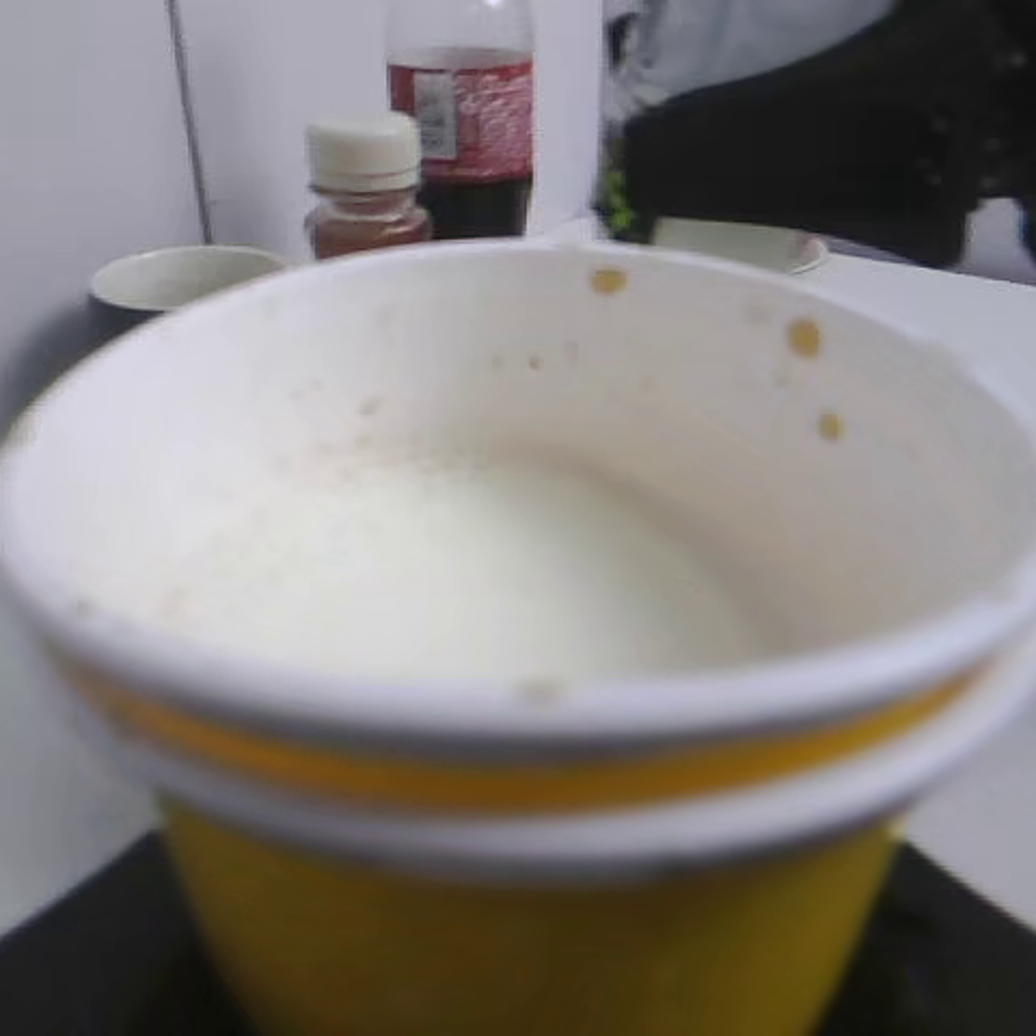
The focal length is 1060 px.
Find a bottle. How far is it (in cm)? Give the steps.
Position in the image: (365, 160)
Edges: (314, 191), (417, 176)
Size in the image = √((417 - 314)² + (191 - 176)²) = 104 px
True size ≈ 3.1 cm
Depth = focal length · true size / size in the image = 1060 · 3.1 / 104 = 31.6 cm
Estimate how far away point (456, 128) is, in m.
0.454
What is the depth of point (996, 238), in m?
0.695
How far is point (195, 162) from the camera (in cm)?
50.6
